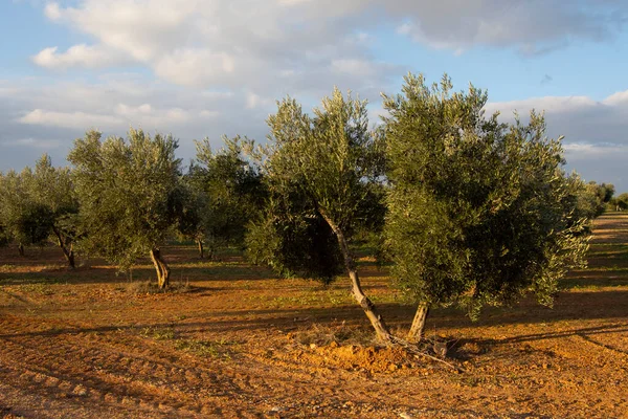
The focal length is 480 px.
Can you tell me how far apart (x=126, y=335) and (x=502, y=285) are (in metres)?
11.9

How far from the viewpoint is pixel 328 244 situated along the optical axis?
15.4 metres

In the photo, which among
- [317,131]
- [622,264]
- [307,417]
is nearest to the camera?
[307,417]

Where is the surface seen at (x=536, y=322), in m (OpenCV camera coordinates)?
(9.14, 4.62, 19.70)

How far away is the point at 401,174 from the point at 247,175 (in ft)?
17.5

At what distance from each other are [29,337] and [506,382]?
14308 mm

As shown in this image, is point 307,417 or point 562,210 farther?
point 562,210

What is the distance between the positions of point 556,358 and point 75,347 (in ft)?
46.9

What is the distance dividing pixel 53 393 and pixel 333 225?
7892 mm

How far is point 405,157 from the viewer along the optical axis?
12195 mm

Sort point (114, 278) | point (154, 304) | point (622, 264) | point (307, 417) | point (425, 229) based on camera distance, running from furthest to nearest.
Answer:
point (622, 264) > point (114, 278) > point (154, 304) > point (425, 229) > point (307, 417)

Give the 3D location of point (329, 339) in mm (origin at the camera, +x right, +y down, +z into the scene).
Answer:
(476, 4090, 15047)

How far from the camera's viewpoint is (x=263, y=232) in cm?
1353

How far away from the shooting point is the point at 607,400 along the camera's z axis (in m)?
10.9

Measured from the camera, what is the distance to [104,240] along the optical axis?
23.2 meters

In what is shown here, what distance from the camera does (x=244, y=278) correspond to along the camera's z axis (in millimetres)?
33656

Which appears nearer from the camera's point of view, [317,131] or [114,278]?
[317,131]

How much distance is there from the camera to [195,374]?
11844 millimetres

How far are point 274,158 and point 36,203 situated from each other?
29419 mm

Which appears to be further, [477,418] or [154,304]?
[154,304]

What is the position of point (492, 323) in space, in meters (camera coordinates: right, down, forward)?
(7.22, 4.60, 19.41)

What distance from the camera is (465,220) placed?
11.4 m

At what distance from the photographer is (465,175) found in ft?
38.7
